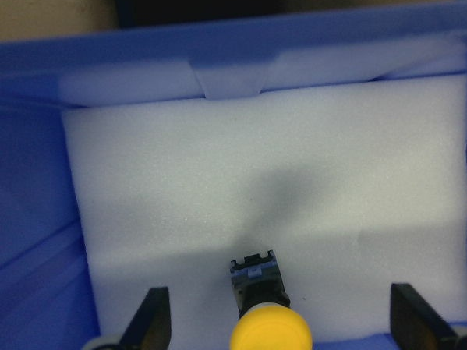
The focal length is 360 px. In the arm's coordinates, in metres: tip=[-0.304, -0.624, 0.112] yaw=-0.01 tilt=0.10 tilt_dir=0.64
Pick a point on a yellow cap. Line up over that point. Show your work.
Yellow cap: at (269, 327)
Going straight down, the gripper lands at: (259, 243)
Offset right in the picture ≈ -0.004 m
Offset up in the picture ≈ -0.016 m
Picture right, in the arm's axes = (cos(yaw), sin(yaw)) = (cos(-0.01), sin(-0.01)) = (1.000, -0.010)
Picture up, in the arm's axes = (-sin(yaw), cos(yaw)) = (0.010, 1.000)
Move = offset right × picture right + offset up × picture up = -0.004 × (1.000, -0.010) + (-0.016) × (0.010, 1.000) = (-0.004, -0.016) m
Goal = tip + move = (-0.304, -0.624) + (-0.004, -0.016) = (-0.308, -0.640) m
Distance to move = √((-0.004)² + (-0.016)²) = 0.016 m
Lined up before moving (within 0.02 m)? 0.016 < 0.02, so yes
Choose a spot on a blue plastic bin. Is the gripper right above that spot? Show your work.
Blue plastic bin: at (243, 58)
Going straight down, the gripper lands at: (259, 243)
Offset right in the picture ≈ -0.014 m
Offset up in the picture ≈ 0.095 m
Picture right, in the arm's axes = (cos(yaw), sin(yaw)) = (cos(-0.01), sin(-0.01)) = (1.000, -0.010)
Picture up, in the arm's axes = (-sin(yaw), cos(yaw)) = (0.010, 1.000)
Move = offset right × picture right + offset up × picture up = -0.014 × (1.000, -0.010) + 0.095 × (0.010, 1.000) = (-0.013, 0.095) m
Goal = tip + move = (-0.304, -0.624) + (-0.013, 0.095) = (-0.317, -0.529) m
Distance to move = √((-0.013)² + 0.095²) = 0.096 m
Lined up (within 0.02 m)? 0.096 ≥ 0.02, so no
